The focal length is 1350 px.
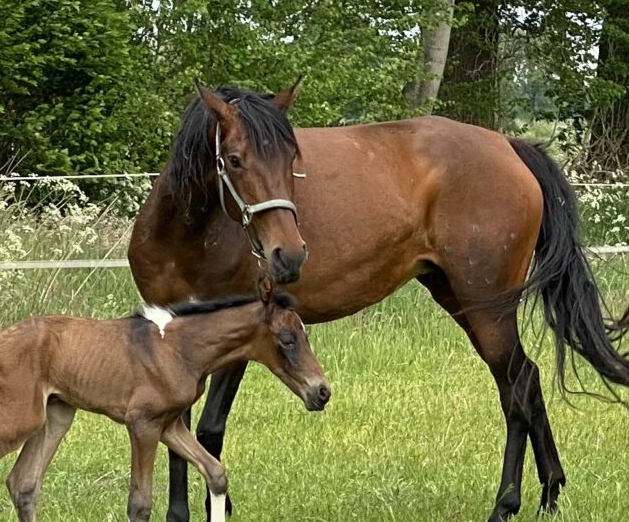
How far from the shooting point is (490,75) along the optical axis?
24.2 metres

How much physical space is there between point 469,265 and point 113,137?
1031 centimetres

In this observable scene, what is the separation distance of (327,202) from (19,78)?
33.2ft

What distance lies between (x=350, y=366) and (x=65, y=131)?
680 cm

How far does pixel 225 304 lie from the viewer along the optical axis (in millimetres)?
5075

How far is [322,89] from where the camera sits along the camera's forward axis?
17718 millimetres

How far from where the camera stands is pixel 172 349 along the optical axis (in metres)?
5.01

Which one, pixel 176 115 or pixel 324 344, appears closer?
pixel 324 344

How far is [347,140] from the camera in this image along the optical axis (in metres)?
6.46

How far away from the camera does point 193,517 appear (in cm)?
658

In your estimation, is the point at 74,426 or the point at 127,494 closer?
the point at 127,494

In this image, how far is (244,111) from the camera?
540cm

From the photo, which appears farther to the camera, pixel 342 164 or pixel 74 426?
pixel 74 426

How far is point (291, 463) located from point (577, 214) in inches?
82.5

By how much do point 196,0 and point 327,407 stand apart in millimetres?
8934

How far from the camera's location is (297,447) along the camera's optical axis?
7.89 m

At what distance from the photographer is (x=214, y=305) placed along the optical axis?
16.7 feet

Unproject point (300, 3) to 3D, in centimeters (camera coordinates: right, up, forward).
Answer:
(-20, 358, 1899)

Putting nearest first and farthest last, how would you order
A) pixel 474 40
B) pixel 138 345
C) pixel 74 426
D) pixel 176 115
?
pixel 138 345
pixel 74 426
pixel 176 115
pixel 474 40

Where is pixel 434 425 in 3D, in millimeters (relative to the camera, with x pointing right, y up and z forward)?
(754, -1034, 8509)

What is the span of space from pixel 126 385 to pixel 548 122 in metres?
19.9

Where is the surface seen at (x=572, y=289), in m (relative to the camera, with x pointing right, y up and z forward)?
(1.25, -0.14, 6.63)

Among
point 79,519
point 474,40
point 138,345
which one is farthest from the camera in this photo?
point 474,40
